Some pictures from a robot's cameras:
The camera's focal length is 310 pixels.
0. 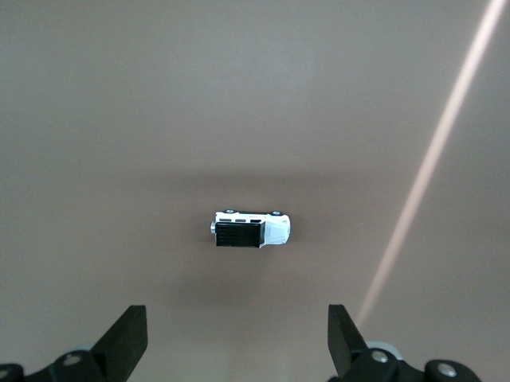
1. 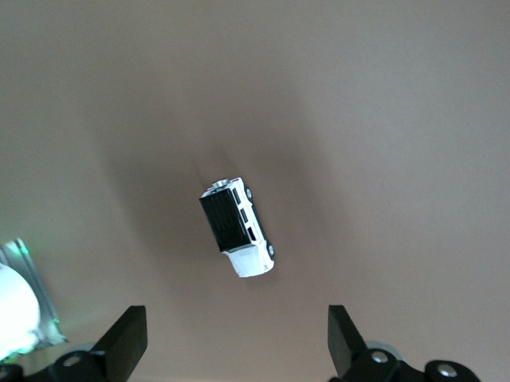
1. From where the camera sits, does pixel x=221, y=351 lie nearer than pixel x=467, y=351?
no
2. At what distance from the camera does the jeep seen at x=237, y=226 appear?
Seen from the camera, the jeep seen at x=237, y=226 lies at a depth of 14.2 in.
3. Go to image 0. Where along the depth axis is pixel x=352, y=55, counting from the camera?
Looking through the camera, pixel x=352, y=55 is about 18.3 in away.
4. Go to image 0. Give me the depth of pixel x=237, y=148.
From where the picture was taken, pixel x=237, y=148 is about 19.8 in away.
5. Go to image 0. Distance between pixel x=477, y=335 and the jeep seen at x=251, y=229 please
The distance separating pixel x=477, y=335 and the jeep seen at x=251, y=229 is roughly 19.4 in.
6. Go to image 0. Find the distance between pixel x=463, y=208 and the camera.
Pixel x=463, y=208 is at a depth of 20.7 in.
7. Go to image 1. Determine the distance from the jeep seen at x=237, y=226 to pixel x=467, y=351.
The distance separating the jeep seen at x=237, y=226 and pixel x=467, y=351 is roughly 12.3 in.
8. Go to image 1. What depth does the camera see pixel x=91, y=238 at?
Pixel x=91, y=238 appears at a camera distance of 18.7 in.
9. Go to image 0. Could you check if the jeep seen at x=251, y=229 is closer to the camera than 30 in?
yes
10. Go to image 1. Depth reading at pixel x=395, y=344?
From where the picture was taken, pixel x=395, y=344 is about 15.2 in away.
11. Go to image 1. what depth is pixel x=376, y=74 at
Pixel x=376, y=74 lies at roughly 13.0 in from the camera.
